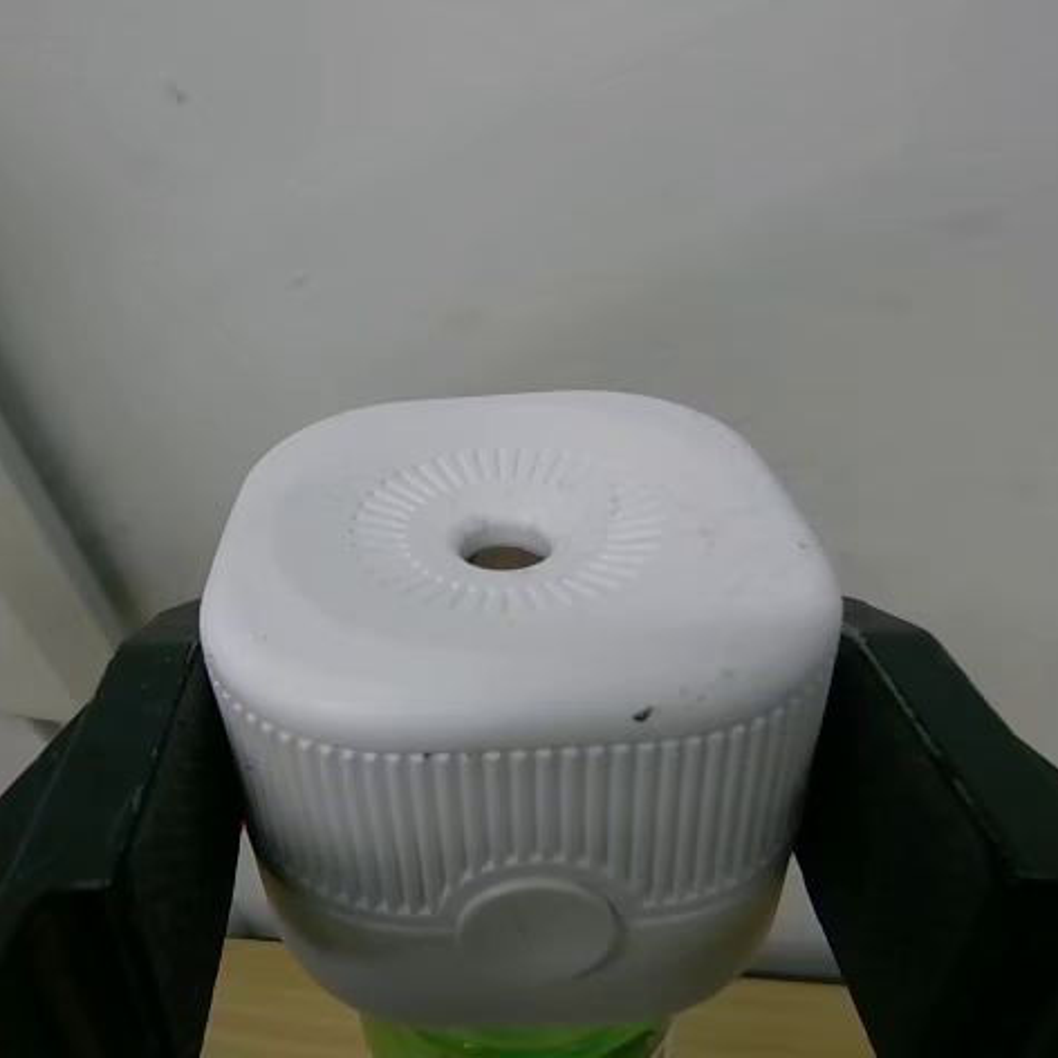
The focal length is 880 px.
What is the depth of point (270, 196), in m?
0.174
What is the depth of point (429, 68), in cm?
15.3
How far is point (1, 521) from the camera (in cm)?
20.2
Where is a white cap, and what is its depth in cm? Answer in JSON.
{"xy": [525, 778], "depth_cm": 6.3}
